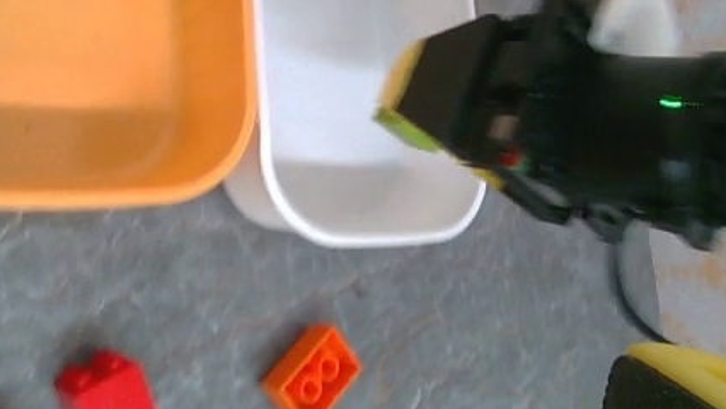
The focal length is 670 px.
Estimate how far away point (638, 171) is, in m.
0.224
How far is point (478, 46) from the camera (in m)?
0.271
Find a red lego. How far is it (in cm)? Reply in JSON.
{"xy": [111, 404], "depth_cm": 28.9}
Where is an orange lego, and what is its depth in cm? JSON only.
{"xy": [312, 374], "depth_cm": 36.2}
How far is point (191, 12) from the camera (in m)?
0.357
